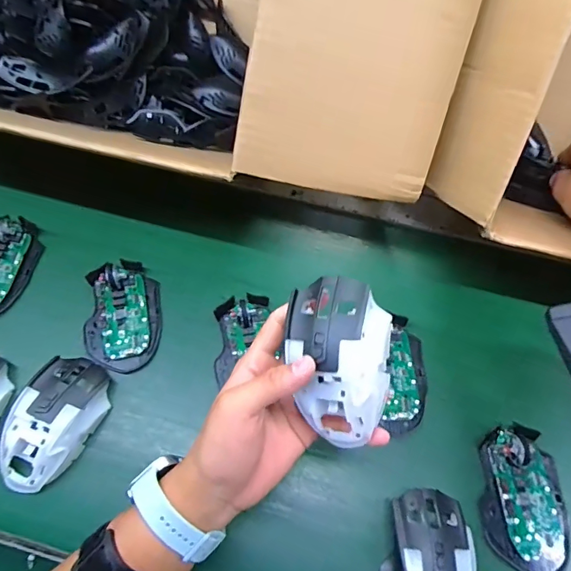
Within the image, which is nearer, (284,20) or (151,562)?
(151,562)

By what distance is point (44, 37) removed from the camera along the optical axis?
1.500 ft

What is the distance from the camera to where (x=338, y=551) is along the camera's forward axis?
0.369 m

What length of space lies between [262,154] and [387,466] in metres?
0.298

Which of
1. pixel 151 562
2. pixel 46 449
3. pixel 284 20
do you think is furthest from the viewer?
pixel 46 449

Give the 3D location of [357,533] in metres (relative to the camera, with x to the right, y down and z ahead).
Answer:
(0.062, 0.215, 0.375)

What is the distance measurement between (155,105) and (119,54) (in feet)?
0.197

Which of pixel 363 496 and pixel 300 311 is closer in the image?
pixel 300 311

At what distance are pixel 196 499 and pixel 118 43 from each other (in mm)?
449

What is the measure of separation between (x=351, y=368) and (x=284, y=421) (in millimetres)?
83

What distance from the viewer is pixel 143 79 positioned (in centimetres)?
48.9

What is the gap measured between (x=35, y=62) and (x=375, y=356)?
45.1 centimetres

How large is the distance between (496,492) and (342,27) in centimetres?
41.4

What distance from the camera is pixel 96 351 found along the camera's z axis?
1.385ft

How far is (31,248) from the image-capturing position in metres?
0.473

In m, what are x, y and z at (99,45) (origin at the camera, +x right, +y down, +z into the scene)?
(-0.196, -0.253, 0.458)

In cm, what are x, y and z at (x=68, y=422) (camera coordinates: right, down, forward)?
(-18.6, 11.6, 37.0)

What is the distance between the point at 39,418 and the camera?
0.366 metres

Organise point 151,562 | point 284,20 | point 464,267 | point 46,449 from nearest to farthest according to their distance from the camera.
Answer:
point 151,562 < point 284,20 < point 46,449 < point 464,267

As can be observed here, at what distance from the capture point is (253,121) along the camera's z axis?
34.9 centimetres

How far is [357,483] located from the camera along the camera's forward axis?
39.0cm

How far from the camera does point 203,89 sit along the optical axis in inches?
19.44

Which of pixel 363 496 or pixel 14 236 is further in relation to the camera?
pixel 14 236
